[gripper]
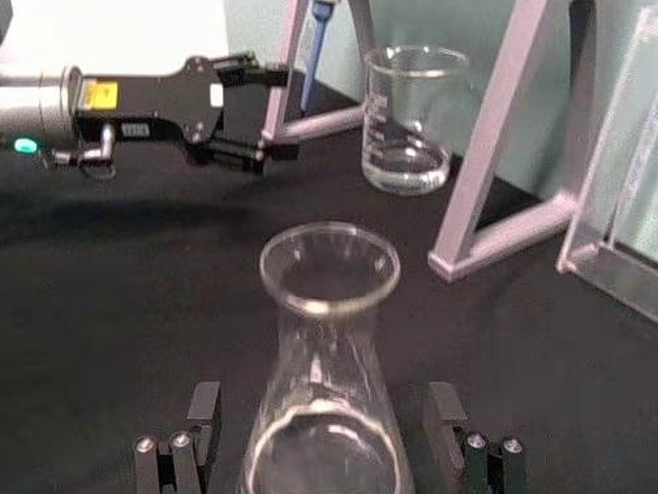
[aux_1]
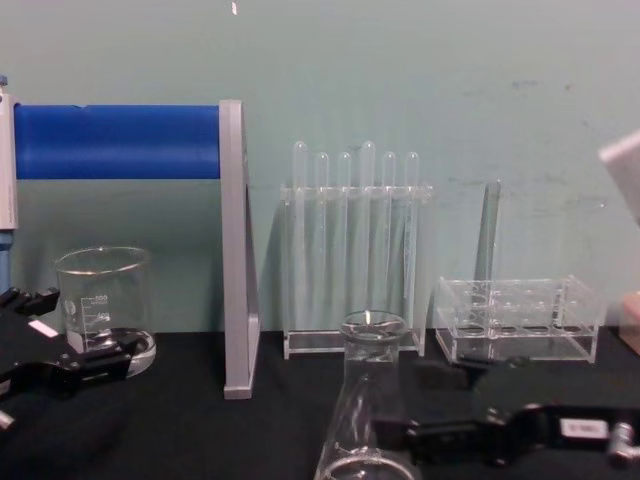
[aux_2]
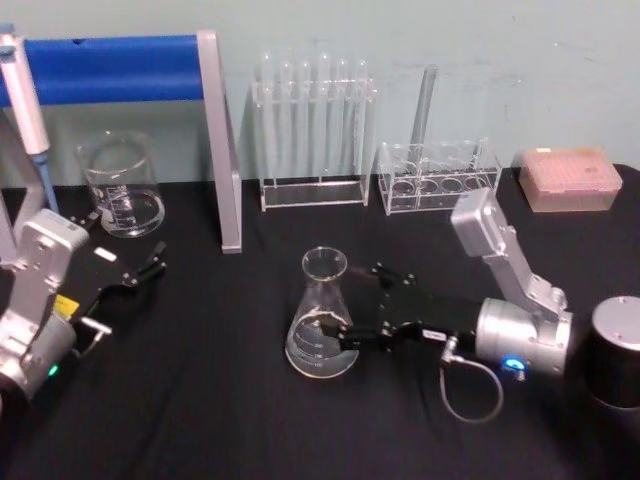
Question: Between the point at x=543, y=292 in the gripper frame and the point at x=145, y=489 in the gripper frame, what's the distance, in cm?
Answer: Approximately 32.5 centimetres.

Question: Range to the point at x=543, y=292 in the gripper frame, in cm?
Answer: Approximately 37.9 centimetres.

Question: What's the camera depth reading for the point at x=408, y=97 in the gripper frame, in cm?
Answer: Approximately 43.6 centimetres.

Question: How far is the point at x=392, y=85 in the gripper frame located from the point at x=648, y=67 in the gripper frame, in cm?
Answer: Approximately 18.5 centimetres.

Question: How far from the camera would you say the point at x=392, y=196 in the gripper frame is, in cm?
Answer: Approximately 49.0 centimetres.

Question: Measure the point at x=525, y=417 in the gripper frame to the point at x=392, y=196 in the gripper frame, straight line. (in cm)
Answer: Approximately 24.9 centimetres.

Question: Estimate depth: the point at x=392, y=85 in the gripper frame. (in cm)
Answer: Approximately 43.4 centimetres.

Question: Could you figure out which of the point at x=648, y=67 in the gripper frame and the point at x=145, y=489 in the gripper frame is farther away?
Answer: The point at x=648, y=67 in the gripper frame.

